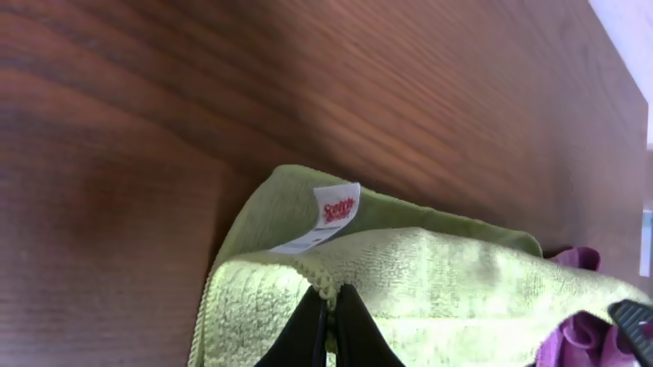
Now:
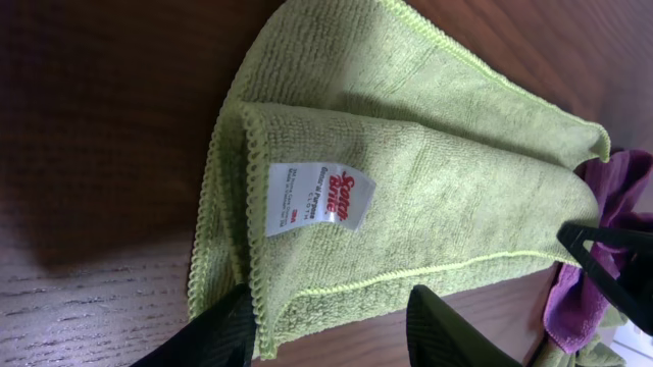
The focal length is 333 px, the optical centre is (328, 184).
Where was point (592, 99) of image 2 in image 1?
[527, 209]
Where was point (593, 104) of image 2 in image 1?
[529, 213]
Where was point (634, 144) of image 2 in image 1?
[580, 242]
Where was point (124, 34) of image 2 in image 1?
[158, 212]
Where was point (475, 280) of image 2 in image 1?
out of view
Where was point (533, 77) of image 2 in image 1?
[466, 200]
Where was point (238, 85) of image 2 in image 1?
[229, 239]
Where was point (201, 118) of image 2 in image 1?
[202, 261]
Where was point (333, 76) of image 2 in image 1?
[296, 227]
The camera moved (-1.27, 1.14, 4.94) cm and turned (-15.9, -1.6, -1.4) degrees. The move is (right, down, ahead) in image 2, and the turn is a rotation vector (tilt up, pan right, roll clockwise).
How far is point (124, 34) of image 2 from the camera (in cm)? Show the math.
Match in image 1: (158, 212)
Lens distortion: small
Without the rotation = (158, 212) rotated by (15.9, 1.6, 1.4) degrees = (167, 115)
Disparity in y = 115 - 34 = 81 px
Pixels from centre = 115 - 184 = -69 px
Depth = (focal length * move down - pixels from centre * move ahead) / disparity = (333 * 1.14 - (-69) * 4.94) / 81 = (379.62 - (-340.86)) / 81 = 720.48 / 81 = 8.9 cm
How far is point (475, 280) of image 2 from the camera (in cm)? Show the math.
Match in image 1: out of view, so can't triangulate
Depth: about 21.4 cm
